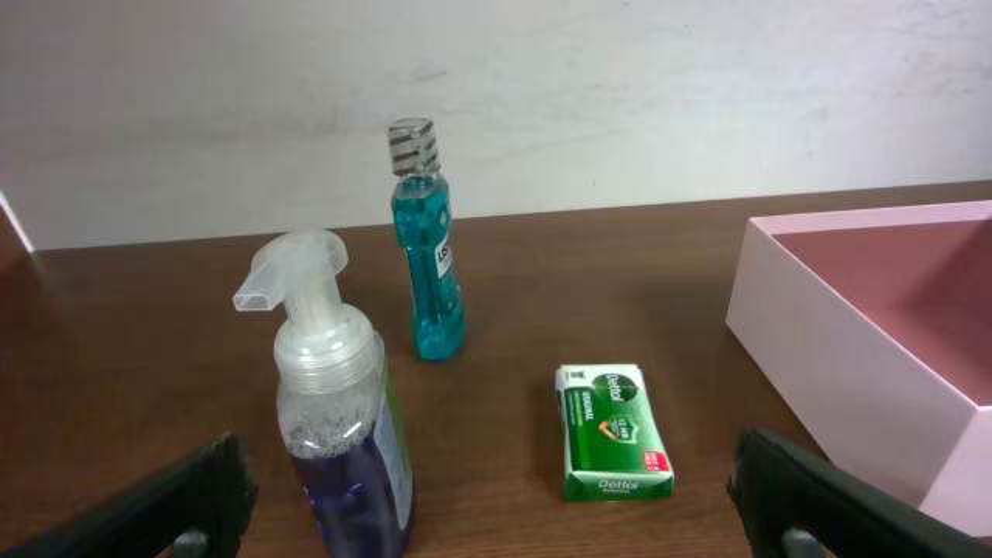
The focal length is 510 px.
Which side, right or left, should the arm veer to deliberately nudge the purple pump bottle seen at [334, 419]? Left
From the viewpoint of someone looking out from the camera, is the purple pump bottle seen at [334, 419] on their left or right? Left
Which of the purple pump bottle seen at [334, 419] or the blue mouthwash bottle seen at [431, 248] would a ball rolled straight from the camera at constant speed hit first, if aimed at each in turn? The purple pump bottle
